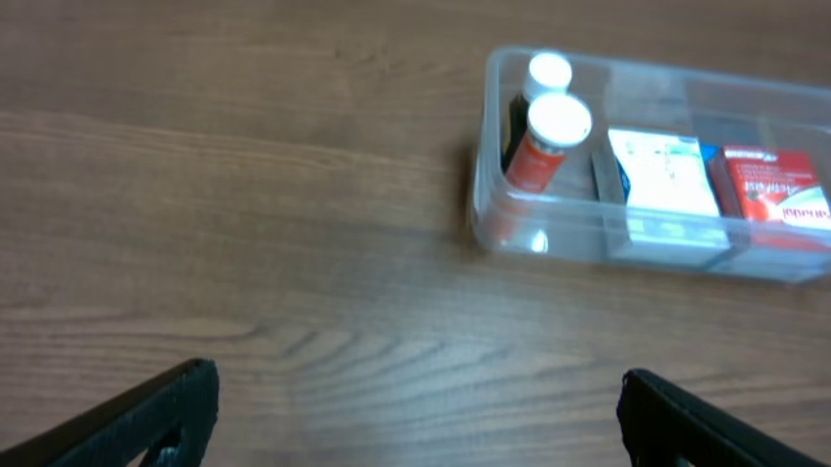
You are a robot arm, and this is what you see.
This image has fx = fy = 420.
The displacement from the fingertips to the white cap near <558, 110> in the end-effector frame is 7.7 cm right, 3.2 cm up and 16.3 cm forward.
